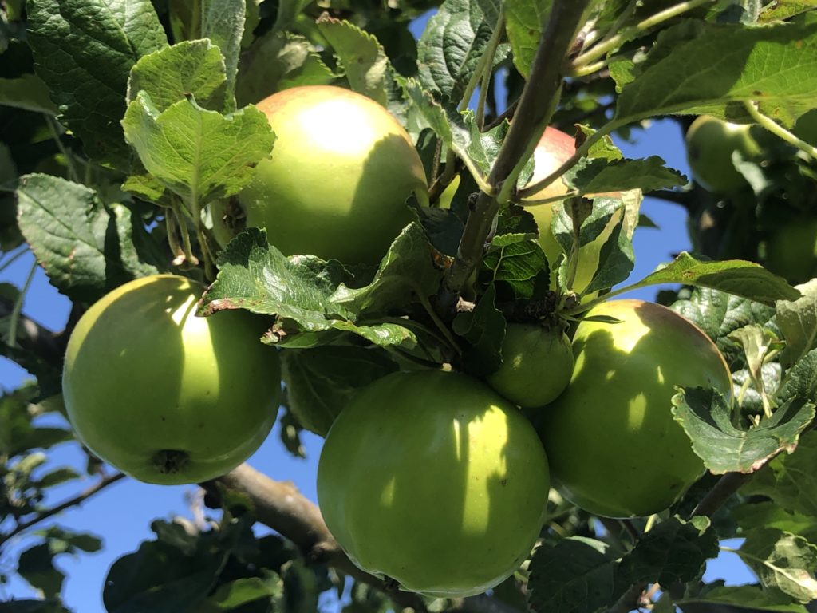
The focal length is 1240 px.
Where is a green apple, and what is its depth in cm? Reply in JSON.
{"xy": [434, 483], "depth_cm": 38.5}
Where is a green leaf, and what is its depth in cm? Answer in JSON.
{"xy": [304, 290], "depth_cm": 37.6}
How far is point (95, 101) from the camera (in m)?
0.429
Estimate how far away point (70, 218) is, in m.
0.469
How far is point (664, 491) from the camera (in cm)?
41.8
